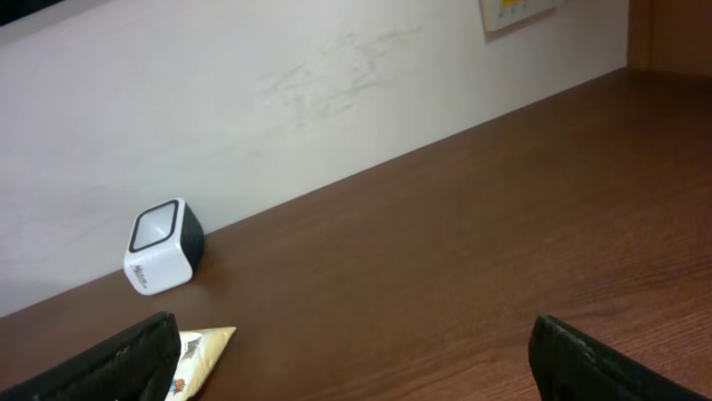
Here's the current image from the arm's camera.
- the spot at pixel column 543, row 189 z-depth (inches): 16
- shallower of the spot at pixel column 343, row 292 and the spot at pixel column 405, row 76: spot at pixel column 343, row 292
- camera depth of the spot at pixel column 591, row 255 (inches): 12
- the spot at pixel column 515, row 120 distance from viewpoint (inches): 24
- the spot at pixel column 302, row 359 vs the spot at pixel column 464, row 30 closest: spot at pixel column 302, row 359
